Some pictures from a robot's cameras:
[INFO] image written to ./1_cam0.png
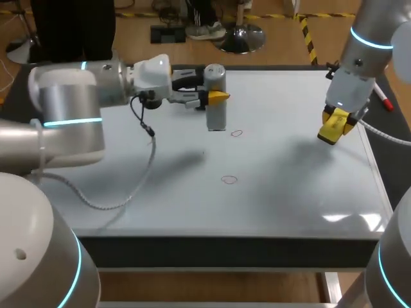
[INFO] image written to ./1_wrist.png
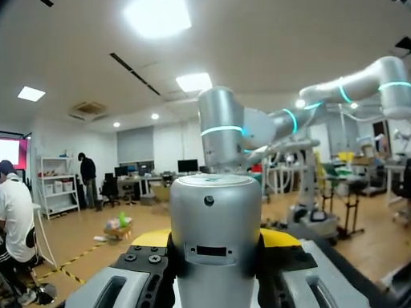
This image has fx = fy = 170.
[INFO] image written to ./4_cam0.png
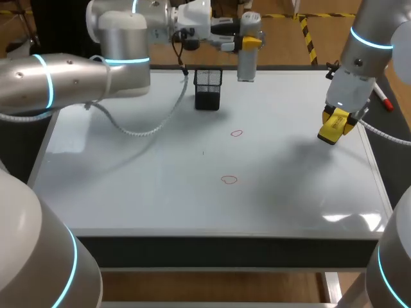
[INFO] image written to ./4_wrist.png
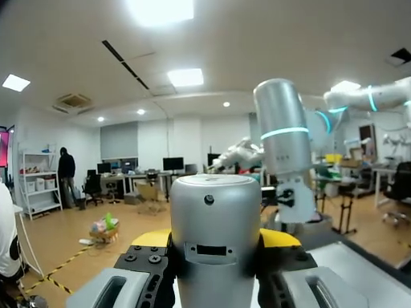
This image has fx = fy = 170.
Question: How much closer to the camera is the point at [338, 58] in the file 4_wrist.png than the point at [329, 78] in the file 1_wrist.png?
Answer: 0.78 metres

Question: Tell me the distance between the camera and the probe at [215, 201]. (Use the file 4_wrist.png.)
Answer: 0.07 metres

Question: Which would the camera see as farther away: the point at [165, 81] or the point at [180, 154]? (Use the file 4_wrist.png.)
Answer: the point at [180, 154]

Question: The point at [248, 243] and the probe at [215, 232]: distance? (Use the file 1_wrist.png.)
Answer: 0.02 metres

